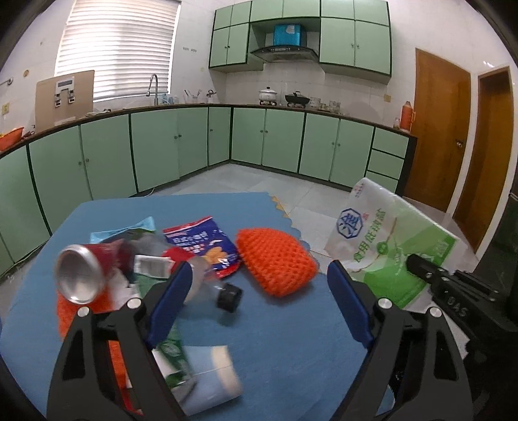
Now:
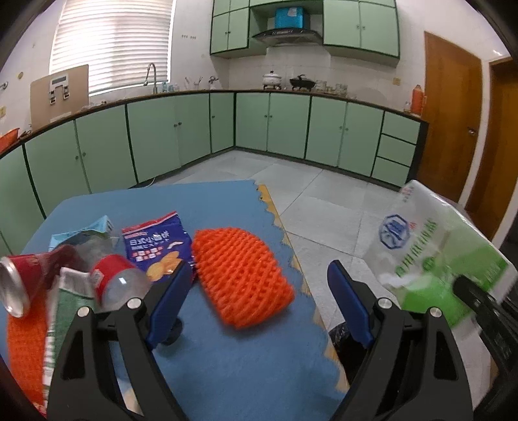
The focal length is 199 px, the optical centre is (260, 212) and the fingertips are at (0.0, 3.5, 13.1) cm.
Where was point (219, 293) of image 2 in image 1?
[265, 271]
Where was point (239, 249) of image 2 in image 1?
[274, 240]
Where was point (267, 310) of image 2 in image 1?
[300, 280]
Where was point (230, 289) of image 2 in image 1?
[273, 267]
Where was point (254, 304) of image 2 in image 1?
[292, 275]
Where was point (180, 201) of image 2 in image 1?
[205, 208]
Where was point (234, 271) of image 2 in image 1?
[274, 255]
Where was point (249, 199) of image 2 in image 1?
[266, 208]
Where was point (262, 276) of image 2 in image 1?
[294, 257]
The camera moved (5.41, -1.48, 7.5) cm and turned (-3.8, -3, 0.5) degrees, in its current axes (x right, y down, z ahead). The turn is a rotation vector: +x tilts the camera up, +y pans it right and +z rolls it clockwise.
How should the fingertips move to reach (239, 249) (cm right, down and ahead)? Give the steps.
Match in image 1: (274, 240)
Lens distortion: small
Corrected for the turn = (274, 240) rotated by (3.8, 3, -0.5) degrees = (285, 227)
Shift in x = 285 − 239 = 46 px
Pixels from centre = 285 − 260 = 25 px
Depth = (focal length × move right − pixels from centre × move ahead) ÷ shift = (199 × 5.41 − 25 × 7.5) ÷ 46 = (1076.59 − 187.5) ÷ 46 = 889.09 ÷ 46 = 19.3 cm
Right of the camera = (x − centre x) × depth ÷ focal length = (239 − 260) × 19.3 ÷ 199 = -2.0 cm
Down from the camera = (y − centre y) × depth ÷ focal length = (249 − 212) × 19.3 ÷ 199 = 3.6 cm
From the fingertips = (right, down, depth) − fingertips = (-2.0, 3.6, 19.3) − (0.0, 3.5, 13.1) = (-2.0, 0.1, 6.2) cm
Would the fingertips close on that exact spot? no
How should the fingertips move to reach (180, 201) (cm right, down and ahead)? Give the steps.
Match in image 1: (205, 208)
Lens distortion: too large to triangulate
Depth ≈ 33.9 cm
Right of the camera ≈ -14.5 cm
Down from the camera ≈ -2.0 cm
From the fingertips = (right, down, depth) − fingertips = (-14.5, -2.0, 33.9) − (0.0, 3.5, 13.1) = (-14.5, -5.5, 20.8) cm
Would the fingertips close on that exact spot? no
